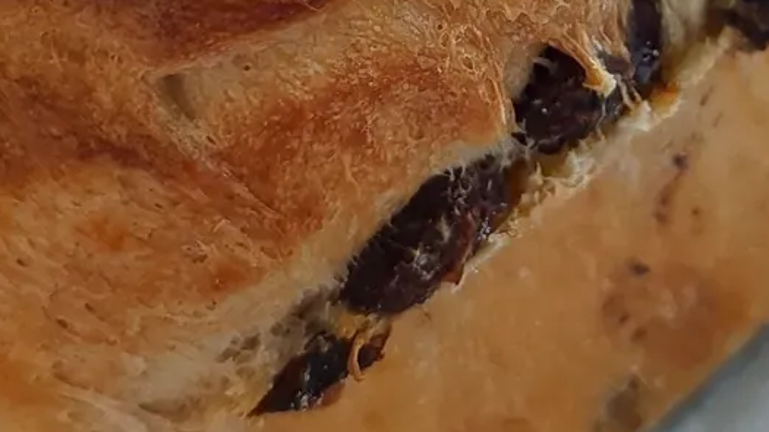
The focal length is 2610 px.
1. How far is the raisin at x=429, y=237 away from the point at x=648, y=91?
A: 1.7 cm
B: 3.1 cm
B
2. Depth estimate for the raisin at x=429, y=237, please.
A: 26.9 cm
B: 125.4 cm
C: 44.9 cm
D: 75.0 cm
A
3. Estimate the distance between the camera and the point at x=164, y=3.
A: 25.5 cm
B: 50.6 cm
A
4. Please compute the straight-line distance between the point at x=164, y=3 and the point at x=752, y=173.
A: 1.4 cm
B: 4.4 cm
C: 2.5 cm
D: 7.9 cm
D
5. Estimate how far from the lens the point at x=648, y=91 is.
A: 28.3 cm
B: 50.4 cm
A
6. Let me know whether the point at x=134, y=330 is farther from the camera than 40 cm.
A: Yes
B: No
B
